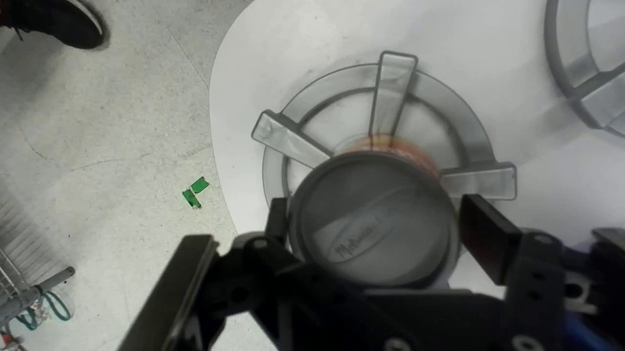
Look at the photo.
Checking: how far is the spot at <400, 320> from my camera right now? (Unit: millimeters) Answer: Roughly 86 mm
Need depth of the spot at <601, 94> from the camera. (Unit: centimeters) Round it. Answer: Roughly 15 cm
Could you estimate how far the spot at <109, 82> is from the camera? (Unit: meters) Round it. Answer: Roughly 0.77 m
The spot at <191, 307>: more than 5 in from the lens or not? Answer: No
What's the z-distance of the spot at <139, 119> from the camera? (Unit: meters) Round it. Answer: Roughly 0.78 m
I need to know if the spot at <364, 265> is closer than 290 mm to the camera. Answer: Yes
